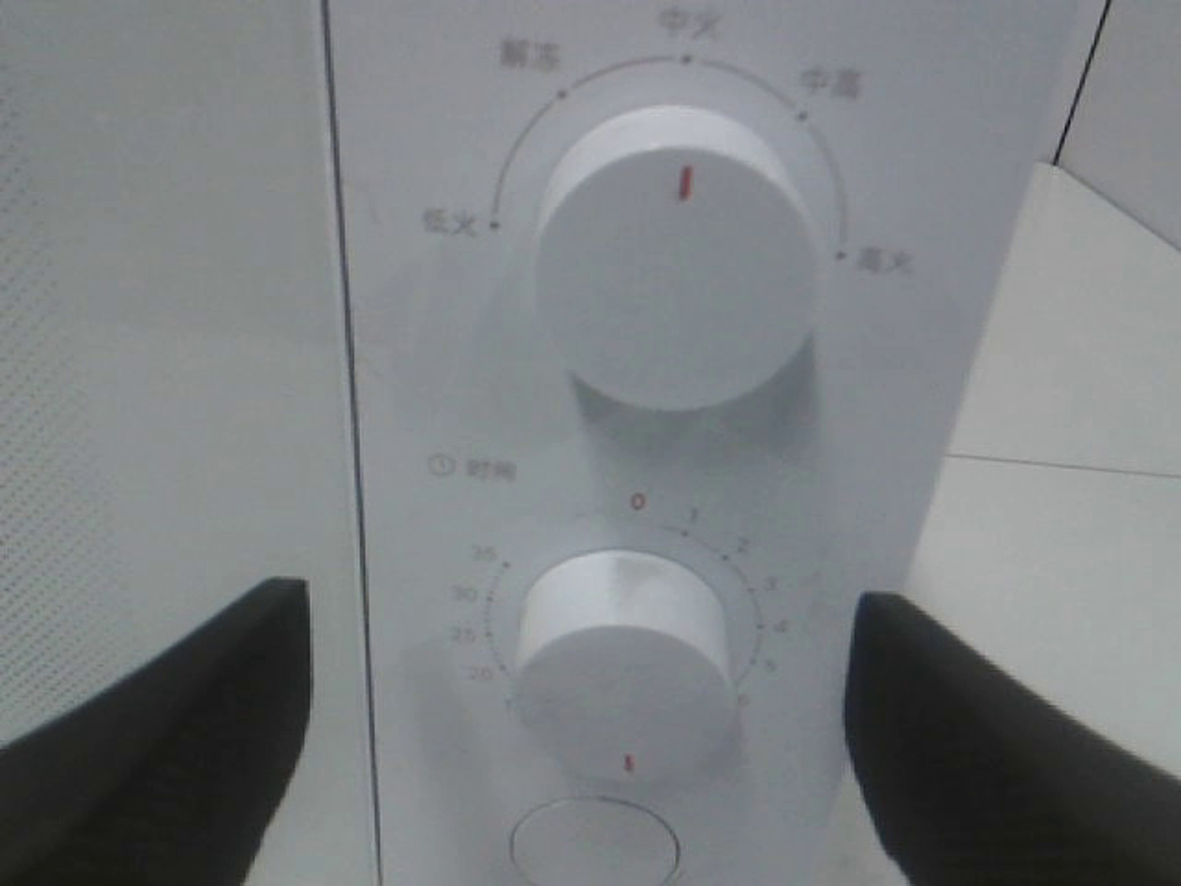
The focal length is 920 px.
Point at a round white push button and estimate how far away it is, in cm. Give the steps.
Location: (595, 846)
Edge pixels: (512, 840), (676, 840)
Size in the image = 676 - 512 = 164 px
Physical size ≈ 3.4 cm
Distance = focal length · physical size / size in the image = 920 · 3.4 / 164 = 19.1 cm
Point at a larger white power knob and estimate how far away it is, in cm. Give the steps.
Location: (679, 257)
Edge pixels: (676, 106), (676, 410)
Size in the image = 410 - 106 = 304 px
Physical size ≈ 3.9 cm
Distance = focal length · physical size / size in the image = 920 · 3.9 / 304 = 11.8 cm
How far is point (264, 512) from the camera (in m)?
0.156
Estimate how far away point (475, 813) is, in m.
0.190
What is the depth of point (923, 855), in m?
0.101
